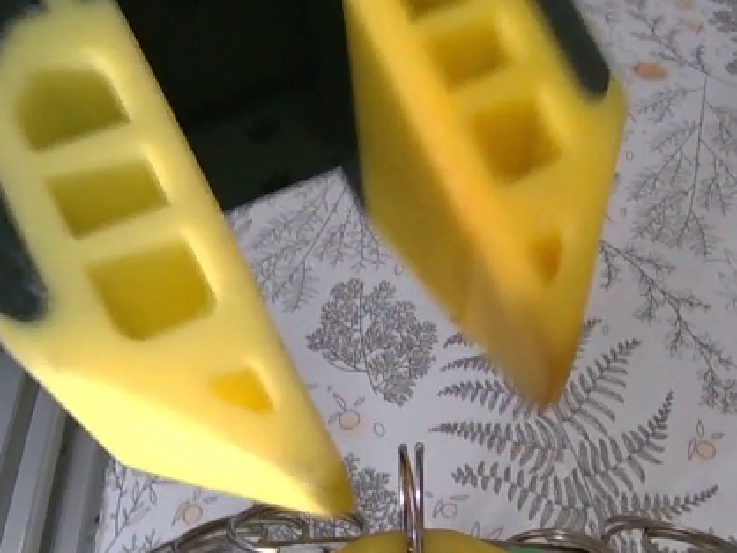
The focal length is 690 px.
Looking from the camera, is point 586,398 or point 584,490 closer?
point 584,490

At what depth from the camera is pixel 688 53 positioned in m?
0.447

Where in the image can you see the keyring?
(411,501)

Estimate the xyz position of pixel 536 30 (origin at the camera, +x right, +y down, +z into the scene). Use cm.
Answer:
(2.2, -3.1, 8.8)

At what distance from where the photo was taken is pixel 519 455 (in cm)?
27.0

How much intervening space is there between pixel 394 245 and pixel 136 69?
56 millimetres

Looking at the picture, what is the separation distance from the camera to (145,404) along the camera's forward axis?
7.0cm

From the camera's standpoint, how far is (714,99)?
16.24 inches

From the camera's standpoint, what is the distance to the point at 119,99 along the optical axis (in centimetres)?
8.3

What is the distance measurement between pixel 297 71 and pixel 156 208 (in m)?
0.055

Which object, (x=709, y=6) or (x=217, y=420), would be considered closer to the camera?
(x=217, y=420)

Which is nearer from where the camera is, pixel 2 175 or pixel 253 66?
pixel 2 175

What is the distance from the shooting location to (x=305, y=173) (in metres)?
0.141

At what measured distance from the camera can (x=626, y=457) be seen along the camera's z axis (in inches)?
10.40

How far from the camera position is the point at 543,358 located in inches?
3.15

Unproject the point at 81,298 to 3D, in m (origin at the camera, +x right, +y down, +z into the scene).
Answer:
(-0.030, 0.002, 0.073)

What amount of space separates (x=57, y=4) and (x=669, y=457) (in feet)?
0.845

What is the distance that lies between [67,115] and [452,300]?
0.188 ft
